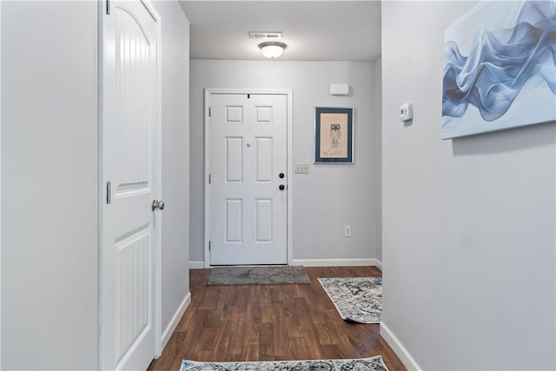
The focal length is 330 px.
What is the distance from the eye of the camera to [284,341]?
2082mm

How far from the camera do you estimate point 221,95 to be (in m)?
3.78

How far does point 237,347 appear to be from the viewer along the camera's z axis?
2010mm

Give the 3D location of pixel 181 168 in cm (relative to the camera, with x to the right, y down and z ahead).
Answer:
(-72, -13, 246)

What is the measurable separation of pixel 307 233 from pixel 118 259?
8.70 feet

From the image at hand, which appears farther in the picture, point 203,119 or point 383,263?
point 203,119

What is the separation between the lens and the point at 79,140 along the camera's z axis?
3.63 ft

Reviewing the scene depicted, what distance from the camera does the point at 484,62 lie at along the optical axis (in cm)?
113

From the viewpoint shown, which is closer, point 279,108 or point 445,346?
point 445,346

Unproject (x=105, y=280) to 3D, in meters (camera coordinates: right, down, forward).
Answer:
(-0.67, 0.37, 1.28)

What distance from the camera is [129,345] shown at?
1521 millimetres

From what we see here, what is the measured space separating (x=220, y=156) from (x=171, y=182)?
5.32 feet

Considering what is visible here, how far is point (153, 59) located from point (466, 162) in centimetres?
165

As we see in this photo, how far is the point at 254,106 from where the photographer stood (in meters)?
3.80

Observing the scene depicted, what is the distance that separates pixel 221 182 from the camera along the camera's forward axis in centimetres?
380

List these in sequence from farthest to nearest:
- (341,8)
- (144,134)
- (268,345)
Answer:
(341,8) > (268,345) > (144,134)

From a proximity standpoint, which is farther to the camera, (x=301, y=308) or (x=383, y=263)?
(x=301, y=308)

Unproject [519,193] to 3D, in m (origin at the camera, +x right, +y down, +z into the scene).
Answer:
(0.73, 0.02, 1.00)

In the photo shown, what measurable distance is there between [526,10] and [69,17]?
1.37 meters

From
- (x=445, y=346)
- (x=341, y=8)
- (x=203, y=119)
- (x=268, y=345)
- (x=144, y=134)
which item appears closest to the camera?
(x=445, y=346)

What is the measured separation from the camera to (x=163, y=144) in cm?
201

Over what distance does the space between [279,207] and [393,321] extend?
2064 mm

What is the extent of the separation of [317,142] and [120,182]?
269cm
